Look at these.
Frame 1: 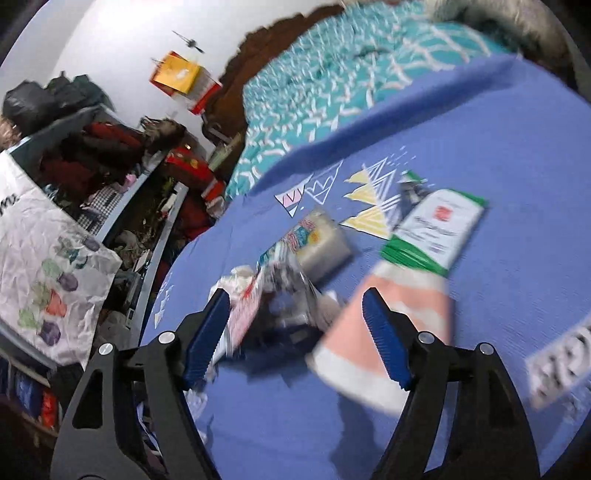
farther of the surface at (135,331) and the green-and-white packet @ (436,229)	the surface at (135,331)
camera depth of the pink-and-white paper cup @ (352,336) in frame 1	4.8 inches
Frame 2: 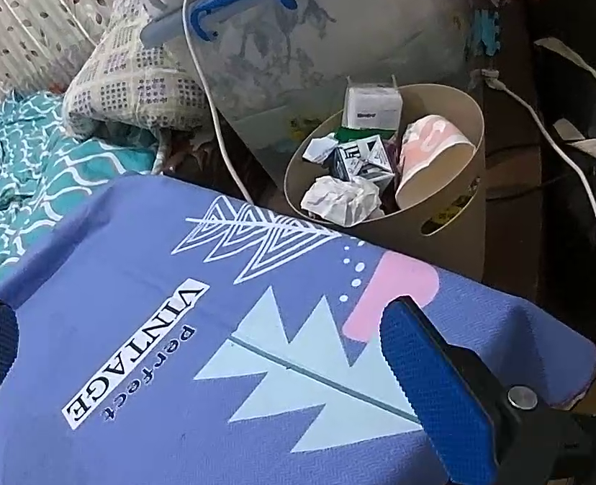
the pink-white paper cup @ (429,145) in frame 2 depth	16.1 inches
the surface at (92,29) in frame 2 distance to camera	58.6 inches
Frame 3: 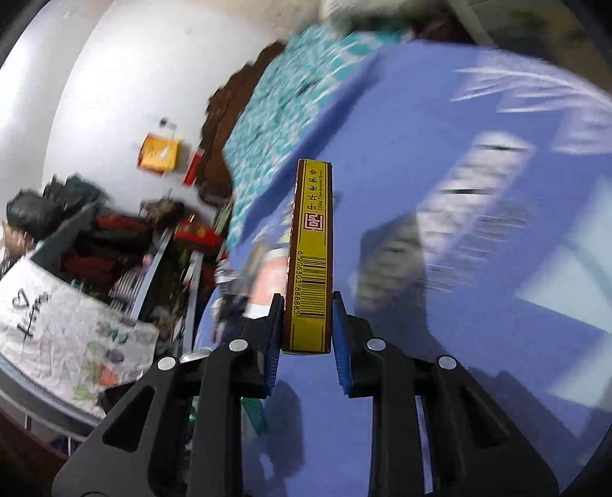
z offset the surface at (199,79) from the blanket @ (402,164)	58.5 inches
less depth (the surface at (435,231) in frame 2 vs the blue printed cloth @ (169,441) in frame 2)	the blue printed cloth @ (169,441) in frame 2
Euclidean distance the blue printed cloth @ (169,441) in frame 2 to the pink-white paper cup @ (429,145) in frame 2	13.2 inches
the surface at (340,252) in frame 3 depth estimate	9.4 inches
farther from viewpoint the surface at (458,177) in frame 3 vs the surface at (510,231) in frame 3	the surface at (458,177) in frame 3
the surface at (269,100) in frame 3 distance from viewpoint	63.0 inches
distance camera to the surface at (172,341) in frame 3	48.2 inches
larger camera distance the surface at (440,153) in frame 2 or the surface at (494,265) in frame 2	the surface at (494,265) in frame 2
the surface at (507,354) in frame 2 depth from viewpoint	9.0 inches
